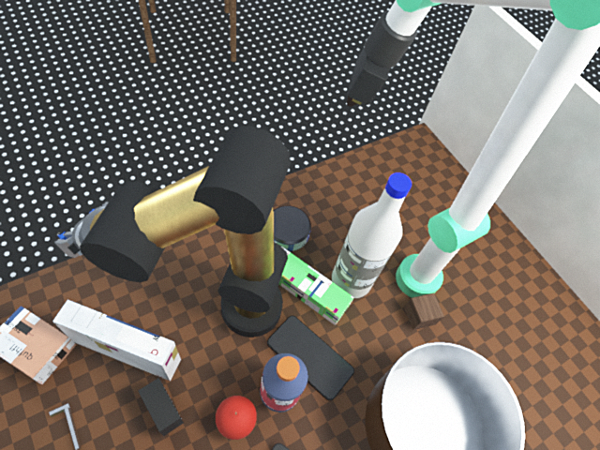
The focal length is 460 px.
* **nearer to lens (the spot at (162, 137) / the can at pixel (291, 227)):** the can at pixel (291, 227)
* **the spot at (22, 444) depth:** 66.2 centimetres
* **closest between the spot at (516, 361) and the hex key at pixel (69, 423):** the hex key at pixel (69, 423)
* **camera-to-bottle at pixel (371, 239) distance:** 67.2 centimetres
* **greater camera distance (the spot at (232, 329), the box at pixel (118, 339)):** the spot at (232, 329)
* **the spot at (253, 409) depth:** 68.2 centimetres
